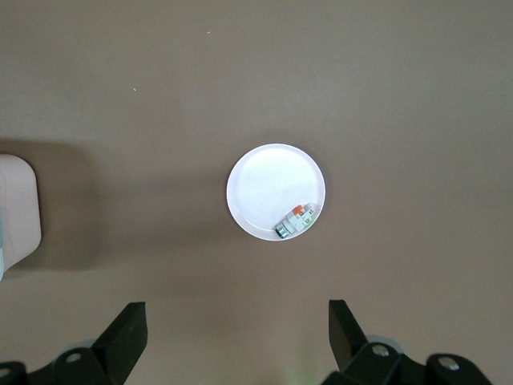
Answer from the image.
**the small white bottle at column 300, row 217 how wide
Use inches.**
1.7 in

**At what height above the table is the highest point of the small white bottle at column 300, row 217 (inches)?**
1.5 in

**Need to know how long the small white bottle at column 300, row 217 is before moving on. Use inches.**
3.5 in

